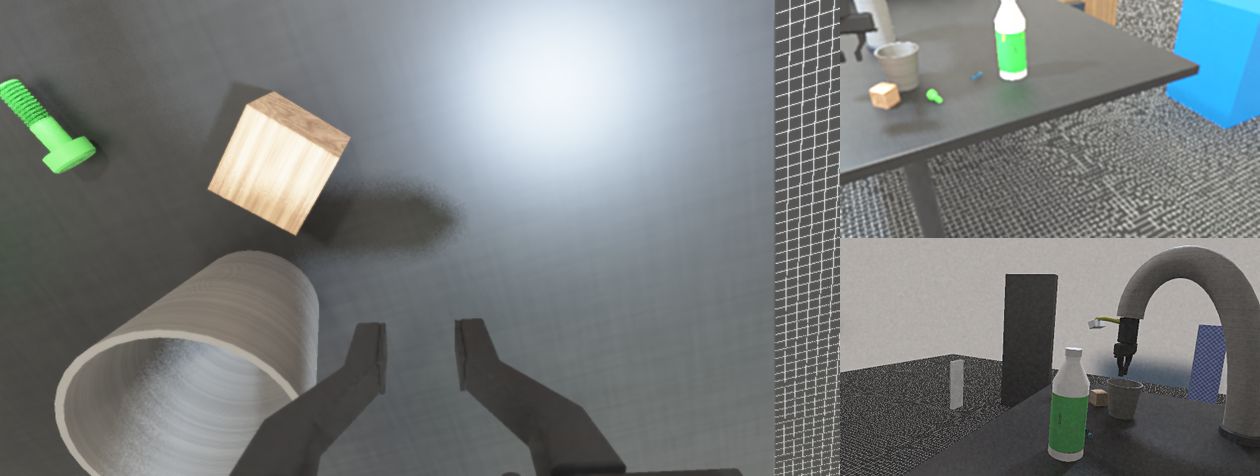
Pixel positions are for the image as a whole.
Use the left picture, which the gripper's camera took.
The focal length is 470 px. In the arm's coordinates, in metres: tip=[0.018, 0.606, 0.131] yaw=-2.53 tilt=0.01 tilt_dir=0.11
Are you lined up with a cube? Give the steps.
Cube: at (279, 160)
Where the gripper would land: (418, 231)
Gap right in the picture ≈ -0.053 m
Gap up in the picture ≈ 0.048 m
Picture right, in the arm's axes = (cos(yaw), sin(yaw)) = (cos(-2.53), sin(-2.53)) = (-0.819, -0.574)
Picture up, in the arm's axes = (-sin(yaw), cos(yaw)) = (0.574, -0.819)
Move = gap right · picture right + gap up · picture up = -0.053 · (-0.819, -0.574) + 0.048 · (0.574, -0.819) = (0.071, -0.009) m
Target = tip + move = (0.018, 0.606) + (0.071, -0.009) = (0.089, 0.597) m
Length of the move = √(0.071² + (-0.009)²) = 0.072 m
Lined up (within 0.02 m)? 0.072 ≥ 0.02, so no
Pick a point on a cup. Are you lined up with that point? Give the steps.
Cup: at (191, 383)
Where the gripper would land: (418, 231)
Gap right in the picture ≈ -0.113 m
Gap up in the picture ≈ -0.061 m
Picture right, in the arm's axes = (cos(yaw), sin(yaw)) = (cos(-2.53), sin(-2.53)) = (-0.819, -0.574)
Picture up, in the arm's axes = (-sin(yaw), cos(yaw)) = (0.574, -0.819)
Move = gap right · picture right + gap up · picture up = -0.113 · (-0.819, -0.574) + (-0.061) · (0.574, -0.819) = (0.058, 0.115) m
Target = tip + move = (0.018, 0.606) + (0.058, 0.115) = (0.076, 0.721) m
Length of the move = √(0.058² + 0.115²) = 0.129 m
Lined up (within 0.02 m)? 0.129 ≥ 0.02, so no
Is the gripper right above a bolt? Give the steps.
Bolt: at (46, 129)
Where the gripper would land: (418, 231)
Gap right in the picture ≈ -0.156 m
Gap up in the picture ≈ 0.058 m
Picture right, in the arm's axes = (cos(yaw), sin(yaw)) = (cos(-2.53), sin(-2.53)) = (-0.819, -0.574)
Picture up, in the arm's axes = (-sin(yaw), cos(yaw)) = (0.574, -0.819)
Move = gap right · picture right + gap up · picture up = -0.156 · (-0.819, -0.574) + 0.058 · (0.574, -0.819) = (0.161, 0.042) m
Target = tip + move = (0.018, 0.606) + (0.161, 0.042) = (0.179, 0.648) m
Length of the move = √(0.161² + 0.042²) = 0.166 m
Lined up (within 0.02 m)? 0.166 ≥ 0.02, so no
